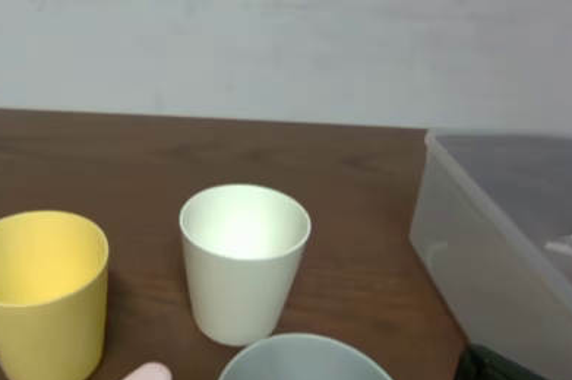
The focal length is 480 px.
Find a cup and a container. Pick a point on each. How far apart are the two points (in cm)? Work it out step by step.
Cup: at (29, 262), depth ≈ 28.3 cm
Container: at (546, 234), depth ≈ 41.6 cm
Offset in the image plane ≈ 40.3 cm
Depth offset = 41.6 - 28.3 = 13.3 cm
Distance = √(offset in the image plane² + depth offset²) = √(40.3² + 13.3²) = 42.4 cm
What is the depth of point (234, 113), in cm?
59.6
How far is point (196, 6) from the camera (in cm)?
52.4
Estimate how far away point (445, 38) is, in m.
0.541
